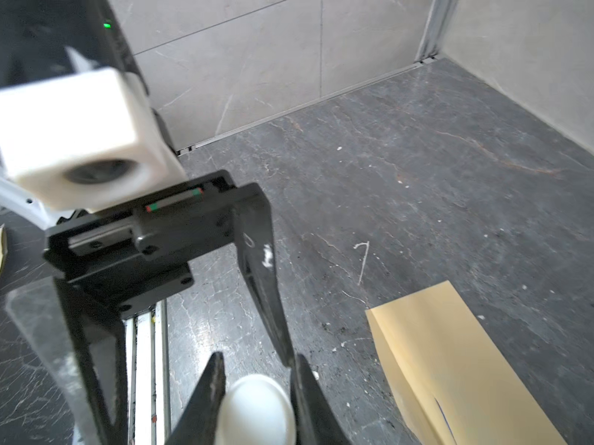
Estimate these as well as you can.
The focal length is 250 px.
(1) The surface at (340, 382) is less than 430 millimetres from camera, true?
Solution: Yes.
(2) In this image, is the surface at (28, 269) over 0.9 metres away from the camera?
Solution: No.
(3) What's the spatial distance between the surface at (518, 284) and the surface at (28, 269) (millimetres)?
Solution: About 806 millimetres.
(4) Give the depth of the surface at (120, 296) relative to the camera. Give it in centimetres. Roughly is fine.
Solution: About 14 centimetres.
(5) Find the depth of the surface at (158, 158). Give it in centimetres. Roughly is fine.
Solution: About 7 centimetres.
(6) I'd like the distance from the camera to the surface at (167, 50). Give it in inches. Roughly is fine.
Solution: About 19 inches.
